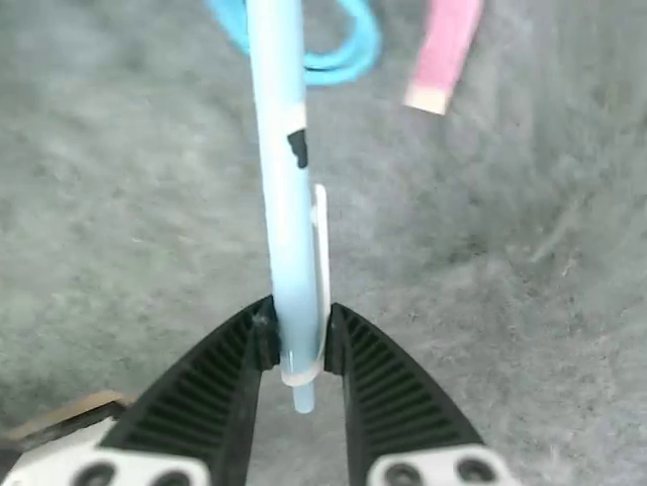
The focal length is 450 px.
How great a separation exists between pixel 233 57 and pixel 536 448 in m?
0.25

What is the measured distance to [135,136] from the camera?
0.622 feet

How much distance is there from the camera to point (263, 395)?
0.23 m

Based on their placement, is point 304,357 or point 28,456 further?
point 28,456

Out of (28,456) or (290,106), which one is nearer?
(290,106)

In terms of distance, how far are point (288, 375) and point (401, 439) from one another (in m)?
0.05

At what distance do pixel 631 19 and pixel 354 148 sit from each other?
128 mm

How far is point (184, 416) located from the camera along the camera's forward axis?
0.09 metres

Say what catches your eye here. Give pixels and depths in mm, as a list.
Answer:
- pink eraser (444, 52): 176 mm

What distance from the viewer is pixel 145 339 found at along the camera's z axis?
0.22m

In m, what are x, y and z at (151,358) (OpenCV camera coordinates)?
(-0.087, 0.055, 0.220)

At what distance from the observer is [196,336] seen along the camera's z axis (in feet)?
0.72

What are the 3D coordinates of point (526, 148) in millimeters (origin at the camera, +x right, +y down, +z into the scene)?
(86, -42, 204)

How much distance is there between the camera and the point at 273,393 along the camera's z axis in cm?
22.9

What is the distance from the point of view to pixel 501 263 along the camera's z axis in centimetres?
22.0

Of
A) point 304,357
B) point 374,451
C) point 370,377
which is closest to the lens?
point 374,451

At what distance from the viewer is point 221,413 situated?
0.09m

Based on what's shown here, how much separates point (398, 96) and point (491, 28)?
0.150ft
